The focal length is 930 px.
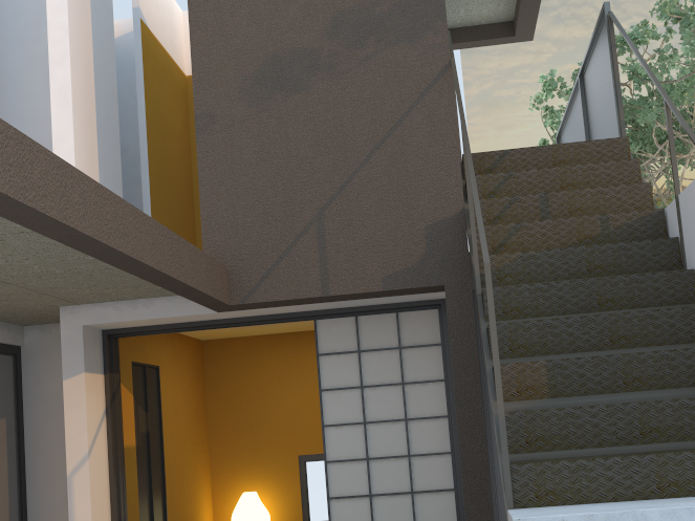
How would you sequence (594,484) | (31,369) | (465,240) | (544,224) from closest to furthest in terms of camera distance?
(594,484) < (544,224) < (465,240) < (31,369)

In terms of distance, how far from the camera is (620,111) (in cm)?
646

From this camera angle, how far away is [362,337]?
6.75 m

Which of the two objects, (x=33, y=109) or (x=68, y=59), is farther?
(x=33, y=109)

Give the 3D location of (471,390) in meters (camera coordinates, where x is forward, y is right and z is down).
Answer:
(5.83, 0.79, 0.83)

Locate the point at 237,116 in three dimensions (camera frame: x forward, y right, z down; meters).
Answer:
(6.31, -0.74, -0.96)

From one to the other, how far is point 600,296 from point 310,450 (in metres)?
5.06

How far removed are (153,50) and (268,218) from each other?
3.59 meters

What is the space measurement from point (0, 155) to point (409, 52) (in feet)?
12.0

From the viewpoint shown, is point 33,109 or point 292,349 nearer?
point 33,109

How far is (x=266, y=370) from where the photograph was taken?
9.51 meters

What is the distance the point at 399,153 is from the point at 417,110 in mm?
310

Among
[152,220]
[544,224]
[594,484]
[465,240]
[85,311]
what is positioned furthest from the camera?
[85,311]

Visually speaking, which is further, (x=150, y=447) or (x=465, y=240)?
(x=150, y=447)

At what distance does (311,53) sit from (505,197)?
1668 millimetres

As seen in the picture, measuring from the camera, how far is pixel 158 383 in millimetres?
8089

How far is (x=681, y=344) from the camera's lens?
456 centimetres

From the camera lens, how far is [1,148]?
3.11 m

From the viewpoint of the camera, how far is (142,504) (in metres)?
7.36

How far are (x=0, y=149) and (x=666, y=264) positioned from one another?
140 inches

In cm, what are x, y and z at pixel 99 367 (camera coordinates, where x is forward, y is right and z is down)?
(674, -182, 78)

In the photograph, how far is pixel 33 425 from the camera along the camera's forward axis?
7.28 meters

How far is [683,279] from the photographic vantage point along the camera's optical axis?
4856 mm
